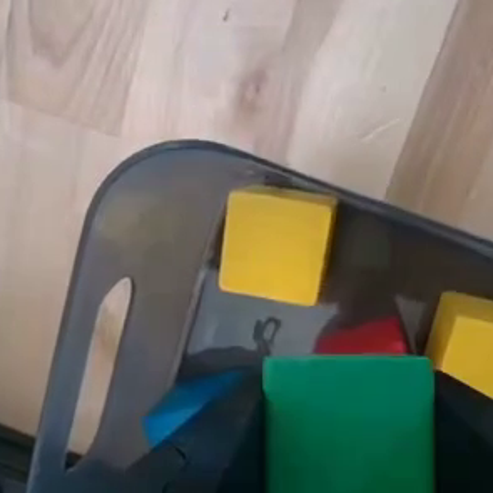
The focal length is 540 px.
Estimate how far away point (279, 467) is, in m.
0.09
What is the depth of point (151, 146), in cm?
18.8
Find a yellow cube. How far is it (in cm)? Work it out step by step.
Pixel: (279, 218)
Opposite edges: (266, 297), (284, 188)
Span in the image = sqrt((284 - 266)^2 + (297 - 188)^2) = 110 px
Real span ≈ 3.2 cm
Depth = focal length * real span / span in the image = 540 * 3.2 / 110 = 15.7 cm
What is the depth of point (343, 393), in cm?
9.0
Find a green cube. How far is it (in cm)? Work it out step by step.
Pixel: (351, 401)
Opposite edges: (266, 447), (431, 443)
Span in the image = sqrt((431 - 266)^2 + (447 - 443)^2) = 165 px
Real span ≈ 2.7 cm
Depth = focal length * real span / span in the image = 540 * 2.7 / 165 = 8.8 cm
